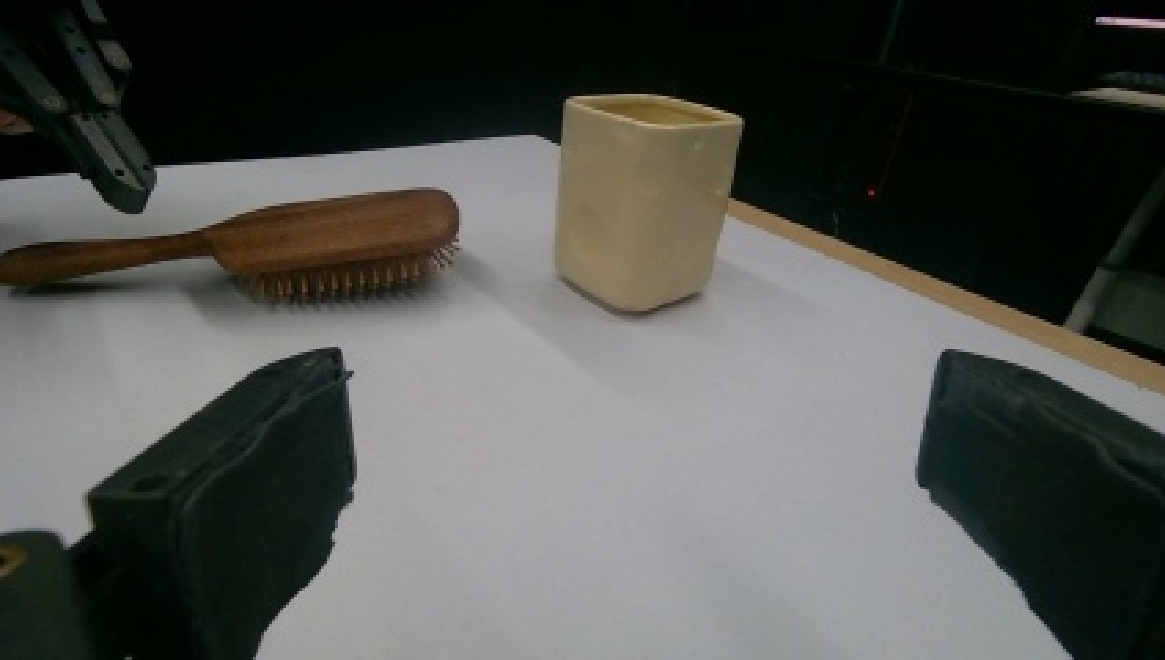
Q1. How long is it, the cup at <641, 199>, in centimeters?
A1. Approx. 13.9 cm.

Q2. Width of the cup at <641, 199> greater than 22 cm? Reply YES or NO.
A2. NO.

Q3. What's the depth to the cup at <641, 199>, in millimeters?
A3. Approx. 311 mm.

